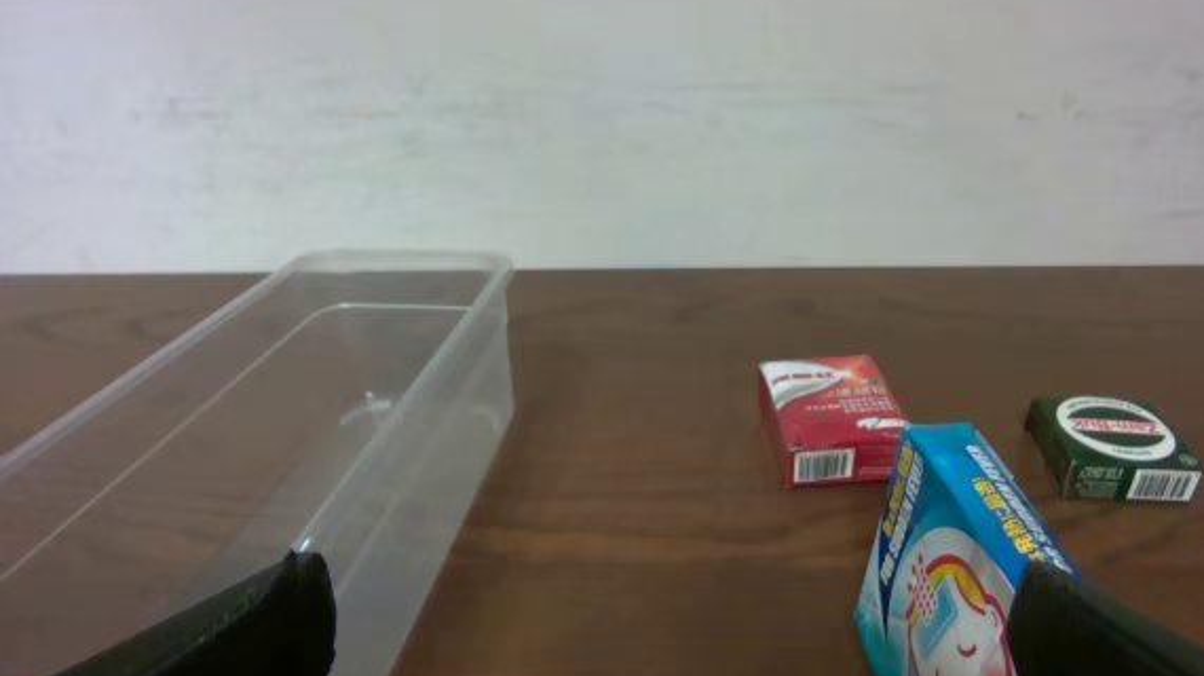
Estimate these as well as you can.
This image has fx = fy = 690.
In the frame, is the red box @ column 829, row 421 to the right or to the left of the dark green box @ column 1114, row 446?
(a) right
(b) left
Answer:
b
Is the red box @ column 829, row 421 narrow enough to fit between the fingers when they open to 10 cm?
(a) Yes
(b) No
Answer:
a
For the blue box @ column 951, row 588 to reach the red box @ column 829, row 421, which depth direction relative to the camera is needed: farther or closer?
(a) farther
(b) closer
Answer:
a
